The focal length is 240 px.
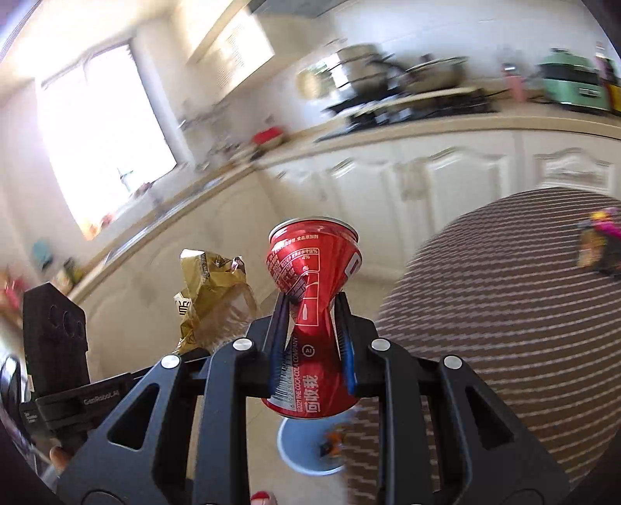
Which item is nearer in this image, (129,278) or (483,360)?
(483,360)

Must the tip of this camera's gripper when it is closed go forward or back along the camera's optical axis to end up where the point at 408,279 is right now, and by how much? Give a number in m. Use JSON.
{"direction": "forward", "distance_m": 0.139}

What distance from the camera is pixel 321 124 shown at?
1507 mm

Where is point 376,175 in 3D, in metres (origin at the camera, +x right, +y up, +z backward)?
(0.237, 0.235, -0.843)

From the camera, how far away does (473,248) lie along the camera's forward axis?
0.839ft

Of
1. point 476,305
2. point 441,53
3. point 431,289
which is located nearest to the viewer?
point 476,305

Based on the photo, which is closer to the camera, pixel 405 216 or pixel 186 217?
pixel 405 216

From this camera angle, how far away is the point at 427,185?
0.724m

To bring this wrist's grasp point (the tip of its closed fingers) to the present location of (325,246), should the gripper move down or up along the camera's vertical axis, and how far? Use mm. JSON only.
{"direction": "up", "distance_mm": 33}

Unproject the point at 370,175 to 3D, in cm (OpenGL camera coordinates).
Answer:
(21.8, 23.8, -85.9)

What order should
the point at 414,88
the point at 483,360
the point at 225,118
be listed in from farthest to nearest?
the point at 225,118
the point at 414,88
the point at 483,360

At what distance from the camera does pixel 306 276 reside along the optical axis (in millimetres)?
106

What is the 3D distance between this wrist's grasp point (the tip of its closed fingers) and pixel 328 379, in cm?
5.0

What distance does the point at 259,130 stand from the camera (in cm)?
184.5

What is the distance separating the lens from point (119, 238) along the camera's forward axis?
1.154m

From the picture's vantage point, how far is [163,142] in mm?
1451

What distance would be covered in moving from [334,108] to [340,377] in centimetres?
105.6

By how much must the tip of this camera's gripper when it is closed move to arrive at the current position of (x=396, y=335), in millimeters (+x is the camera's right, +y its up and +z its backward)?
(81, -56, -81)

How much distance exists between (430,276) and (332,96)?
1414 mm

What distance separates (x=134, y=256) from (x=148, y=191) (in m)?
0.597

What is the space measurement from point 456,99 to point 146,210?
175.6 centimetres

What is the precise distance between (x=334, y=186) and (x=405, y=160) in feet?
1.184

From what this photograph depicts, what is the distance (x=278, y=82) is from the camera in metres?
1.474

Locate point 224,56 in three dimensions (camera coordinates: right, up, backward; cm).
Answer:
(-59.5, 124.7, -120.1)

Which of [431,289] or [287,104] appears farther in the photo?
[287,104]

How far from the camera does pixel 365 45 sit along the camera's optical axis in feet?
2.518

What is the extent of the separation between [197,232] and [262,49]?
107.1cm
